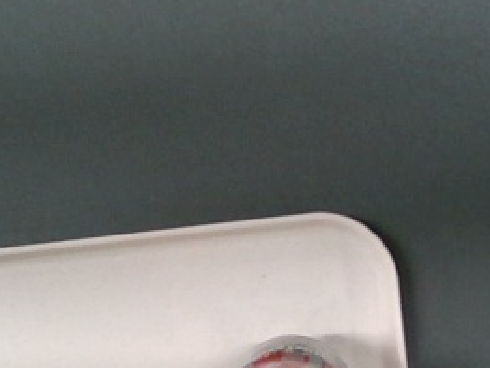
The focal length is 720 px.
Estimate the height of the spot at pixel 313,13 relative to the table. 0.0 cm
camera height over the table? 33.2 cm
